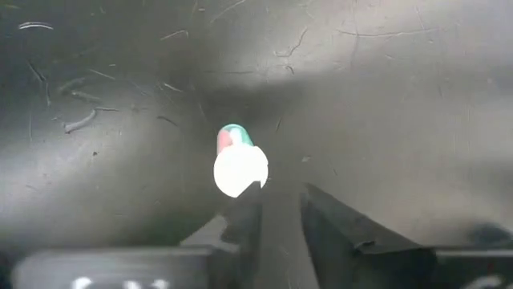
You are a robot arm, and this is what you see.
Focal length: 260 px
Distance from the jaw tips to the small bottle along the approach axis? In centimeters, please.
1.9

In this wrist-cam shot, is the small bottle on the left or the right side of the fingers?
left

